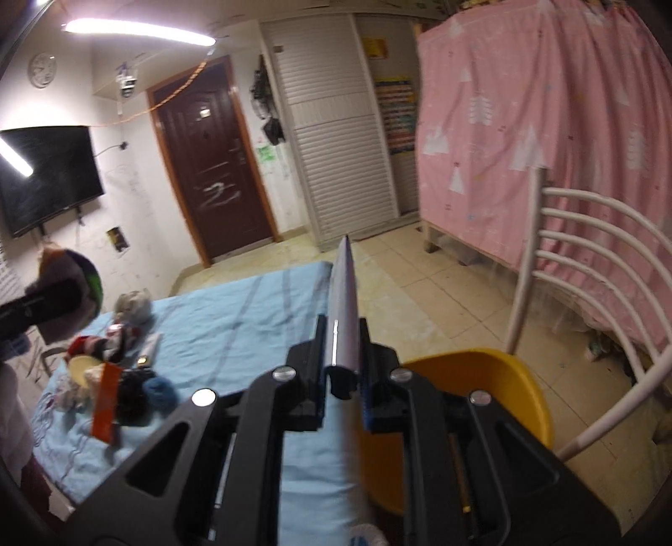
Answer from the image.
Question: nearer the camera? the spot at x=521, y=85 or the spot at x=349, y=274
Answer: the spot at x=349, y=274

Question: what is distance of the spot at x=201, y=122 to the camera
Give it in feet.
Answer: 6.5 feet

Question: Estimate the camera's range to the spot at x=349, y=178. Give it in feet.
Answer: 6.5 feet

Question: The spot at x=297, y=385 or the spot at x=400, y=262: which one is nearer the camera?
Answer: the spot at x=297, y=385

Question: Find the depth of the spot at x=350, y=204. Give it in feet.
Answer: 6.9 feet

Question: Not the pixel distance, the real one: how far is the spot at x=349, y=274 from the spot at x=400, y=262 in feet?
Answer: 5.6 feet

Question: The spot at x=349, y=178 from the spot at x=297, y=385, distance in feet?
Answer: 6.7 feet

